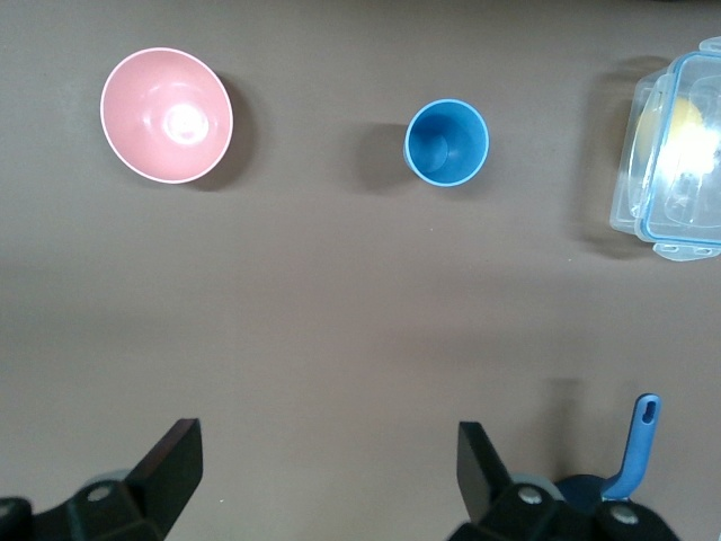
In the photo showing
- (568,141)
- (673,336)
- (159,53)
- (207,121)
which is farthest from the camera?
(673,336)

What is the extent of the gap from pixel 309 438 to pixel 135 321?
27.7cm

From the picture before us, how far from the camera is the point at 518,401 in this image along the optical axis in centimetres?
61.0

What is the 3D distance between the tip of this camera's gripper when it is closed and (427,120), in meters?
0.396

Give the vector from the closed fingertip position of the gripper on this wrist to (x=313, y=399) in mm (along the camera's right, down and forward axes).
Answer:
(-56, 112, 426)

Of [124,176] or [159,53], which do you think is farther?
[124,176]

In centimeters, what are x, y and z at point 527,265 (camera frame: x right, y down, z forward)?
(21.5, -0.9, 57.0)

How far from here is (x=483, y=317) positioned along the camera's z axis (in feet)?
1.907

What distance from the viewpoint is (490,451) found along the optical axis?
12.7 cm

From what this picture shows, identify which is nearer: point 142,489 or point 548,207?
point 142,489

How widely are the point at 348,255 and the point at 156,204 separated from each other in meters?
0.241

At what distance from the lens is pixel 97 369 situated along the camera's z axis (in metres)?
0.561

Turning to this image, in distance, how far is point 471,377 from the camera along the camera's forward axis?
0.598 metres

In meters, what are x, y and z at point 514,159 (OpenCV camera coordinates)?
(0.188, -0.140, 0.541)

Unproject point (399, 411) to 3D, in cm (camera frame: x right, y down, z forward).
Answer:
(5.0, 19.3, 60.2)

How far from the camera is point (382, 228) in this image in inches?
21.58

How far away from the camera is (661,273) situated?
0.585 meters

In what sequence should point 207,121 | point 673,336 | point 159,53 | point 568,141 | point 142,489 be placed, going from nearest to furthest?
1. point 142,489
2. point 159,53
3. point 207,121
4. point 568,141
5. point 673,336

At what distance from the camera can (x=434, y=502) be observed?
636 mm

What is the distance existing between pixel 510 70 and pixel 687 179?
0.808 ft

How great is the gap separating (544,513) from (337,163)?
475mm

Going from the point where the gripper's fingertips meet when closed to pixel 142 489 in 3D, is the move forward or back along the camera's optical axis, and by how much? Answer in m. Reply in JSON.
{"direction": "back", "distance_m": 0.052}

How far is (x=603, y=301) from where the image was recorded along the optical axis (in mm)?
587

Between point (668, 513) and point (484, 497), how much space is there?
0.767 m

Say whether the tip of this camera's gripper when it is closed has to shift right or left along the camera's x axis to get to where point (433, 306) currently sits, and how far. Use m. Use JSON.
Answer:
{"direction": "right", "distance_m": 0.102}

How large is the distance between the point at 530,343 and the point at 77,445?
24.72 inches
